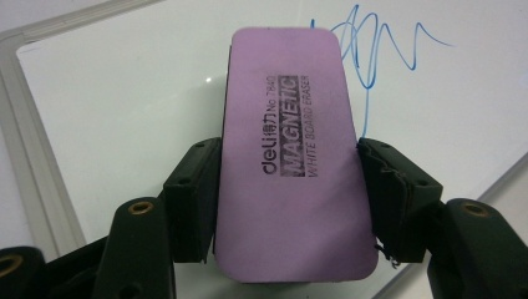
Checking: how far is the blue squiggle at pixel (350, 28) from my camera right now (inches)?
Estimated at 8.0 in.
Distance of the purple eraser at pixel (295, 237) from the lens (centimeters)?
It's roughly 8.4 cm from the lens.
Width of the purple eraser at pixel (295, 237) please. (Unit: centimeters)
About 4.8 cm across.
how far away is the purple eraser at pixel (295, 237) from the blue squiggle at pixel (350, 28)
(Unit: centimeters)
roughly 17.8 cm
